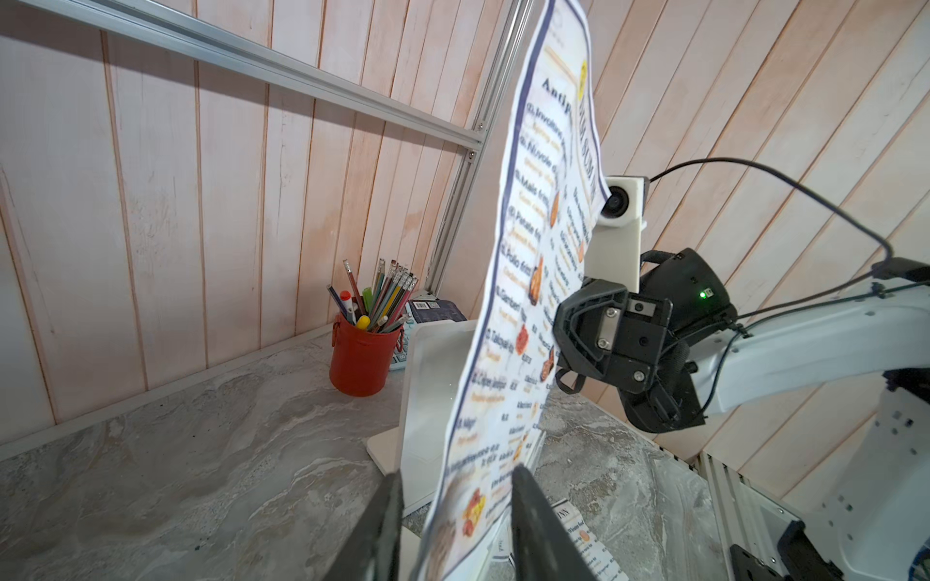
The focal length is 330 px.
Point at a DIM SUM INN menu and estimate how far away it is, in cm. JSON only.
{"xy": [553, 186], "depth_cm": 11.8}
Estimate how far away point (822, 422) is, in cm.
58.7
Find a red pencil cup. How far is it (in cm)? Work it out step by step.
Pixel: (363, 352)
Edge pixels: (333, 351), (389, 364)
Apparent span = √((389 - 333)² + (364 - 351)²) = 57 px
Real span ≈ 8.3 cm
Depth = focal length · real span / apparent span = 330 · 8.3 / 57 = 48.1 cm
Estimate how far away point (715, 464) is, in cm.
66.5
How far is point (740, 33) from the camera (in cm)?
54.0
